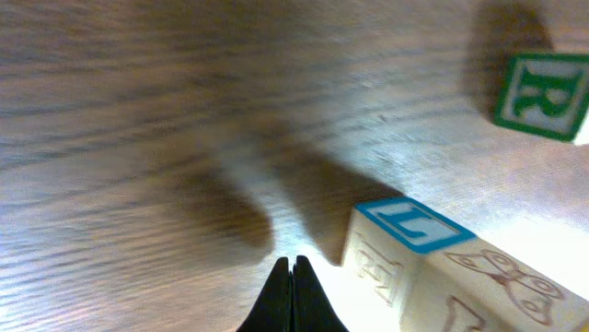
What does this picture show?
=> It shows a close view of a brown wood-grain surface with lettered toy blocks on the right and a dark pointed gripper tip at the bottom.
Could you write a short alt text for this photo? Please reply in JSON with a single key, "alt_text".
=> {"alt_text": "Close-up of toy letter blocks on a wood-grain surface, with a dark gripper tip at the bottom edge"}
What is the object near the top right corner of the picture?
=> A green-faced letter block
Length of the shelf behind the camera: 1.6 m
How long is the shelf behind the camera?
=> The shelf behind the camera is 1.6 m long.
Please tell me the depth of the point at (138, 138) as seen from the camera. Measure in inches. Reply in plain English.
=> In this image, the depth of the point at (138, 138) is roughly 3 inches.
